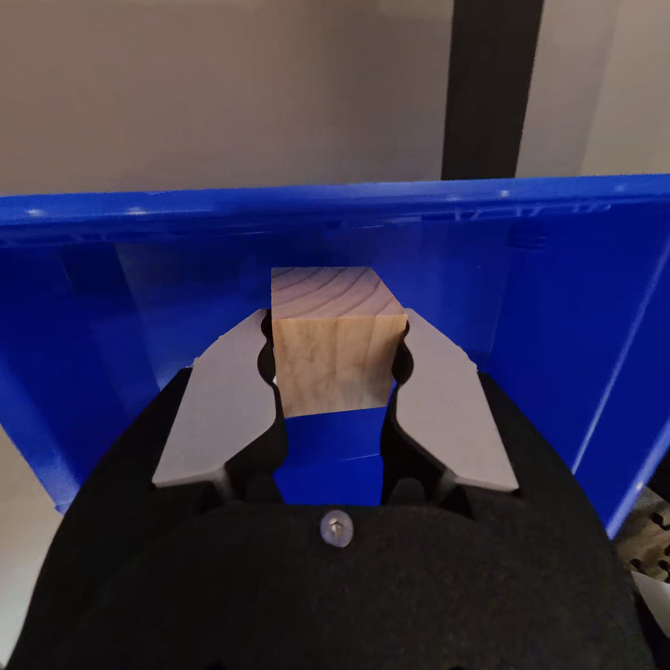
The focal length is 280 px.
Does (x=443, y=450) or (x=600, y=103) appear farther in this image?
(x=600, y=103)

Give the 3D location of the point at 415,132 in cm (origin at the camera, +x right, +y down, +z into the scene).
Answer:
(4.3, -10.9, 15.1)

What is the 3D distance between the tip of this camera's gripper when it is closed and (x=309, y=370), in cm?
4.1

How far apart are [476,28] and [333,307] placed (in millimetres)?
160

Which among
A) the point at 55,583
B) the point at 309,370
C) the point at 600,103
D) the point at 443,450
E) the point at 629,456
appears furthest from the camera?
the point at 600,103

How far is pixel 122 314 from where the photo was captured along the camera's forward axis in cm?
16.0

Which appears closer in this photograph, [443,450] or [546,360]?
[443,450]

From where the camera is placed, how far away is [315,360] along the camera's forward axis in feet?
0.36

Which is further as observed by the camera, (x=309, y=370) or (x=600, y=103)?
(x=600, y=103)

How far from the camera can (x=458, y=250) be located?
0.18 metres

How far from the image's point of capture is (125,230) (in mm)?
68

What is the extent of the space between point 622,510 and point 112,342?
0.29 m

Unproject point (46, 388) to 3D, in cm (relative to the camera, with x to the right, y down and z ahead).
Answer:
(-13.5, 2.5, 13.1)

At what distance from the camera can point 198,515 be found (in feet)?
0.18

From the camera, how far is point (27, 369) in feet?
0.41

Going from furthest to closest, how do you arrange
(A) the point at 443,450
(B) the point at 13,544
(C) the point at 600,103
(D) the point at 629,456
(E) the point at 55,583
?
(B) the point at 13,544, (C) the point at 600,103, (D) the point at 629,456, (A) the point at 443,450, (E) the point at 55,583

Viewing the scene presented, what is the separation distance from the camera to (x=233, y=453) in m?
0.06

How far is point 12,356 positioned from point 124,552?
124mm

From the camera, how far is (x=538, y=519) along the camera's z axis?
55 millimetres

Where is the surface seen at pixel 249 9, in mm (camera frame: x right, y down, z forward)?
(-37, -141, 122)

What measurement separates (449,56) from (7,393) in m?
0.26

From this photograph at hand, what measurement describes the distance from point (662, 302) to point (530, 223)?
0.258ft

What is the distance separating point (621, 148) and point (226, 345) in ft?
0.84

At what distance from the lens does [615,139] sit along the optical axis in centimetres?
17.1

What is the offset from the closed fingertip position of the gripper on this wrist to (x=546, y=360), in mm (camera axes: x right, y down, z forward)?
(131, 26, 32)

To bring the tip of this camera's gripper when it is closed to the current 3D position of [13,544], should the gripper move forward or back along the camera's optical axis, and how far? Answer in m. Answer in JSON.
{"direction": "forward", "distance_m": 0.071}

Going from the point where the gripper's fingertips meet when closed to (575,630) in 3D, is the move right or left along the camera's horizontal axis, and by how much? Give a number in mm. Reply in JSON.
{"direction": "right", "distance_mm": 33}
